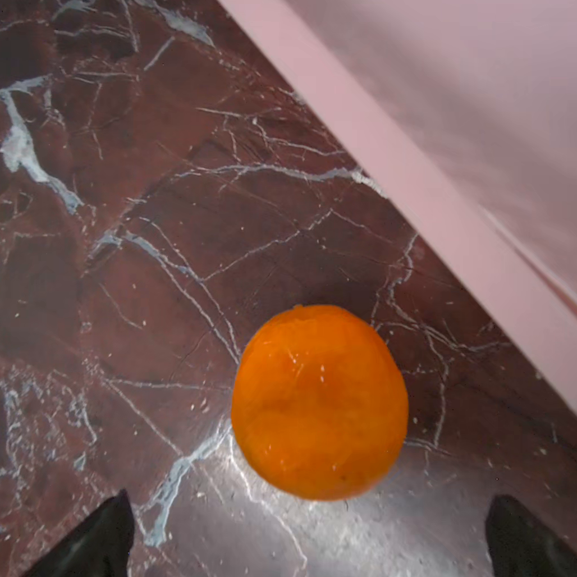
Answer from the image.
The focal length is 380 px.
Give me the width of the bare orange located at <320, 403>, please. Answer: About 6.1 cm
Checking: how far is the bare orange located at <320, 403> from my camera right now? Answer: About 12.2 cm
